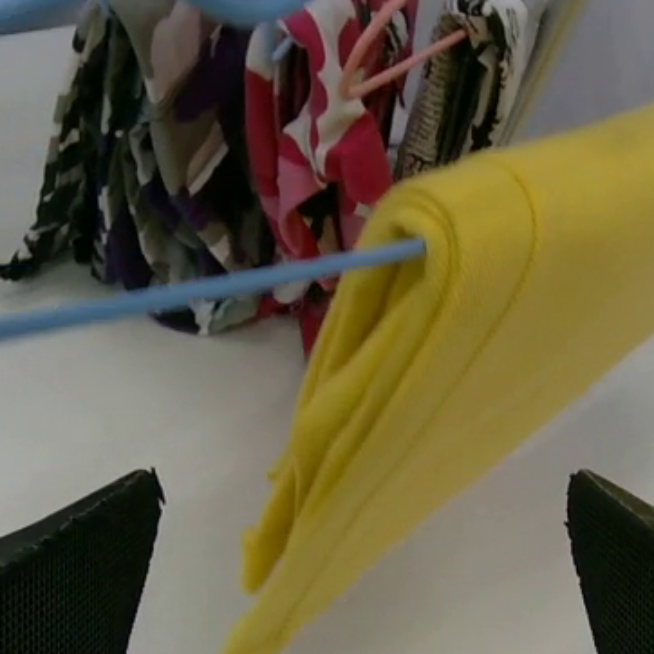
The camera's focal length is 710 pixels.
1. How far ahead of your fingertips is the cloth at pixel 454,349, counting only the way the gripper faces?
It's 45 millimetres.
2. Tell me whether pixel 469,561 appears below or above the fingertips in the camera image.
Pixel 469,561 appears below the fingertips in the camera image.
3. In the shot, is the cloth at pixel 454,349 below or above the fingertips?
In the shot, the cloth at pixel 454,349 is above the fingertips.
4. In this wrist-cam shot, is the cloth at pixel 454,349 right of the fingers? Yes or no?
yes
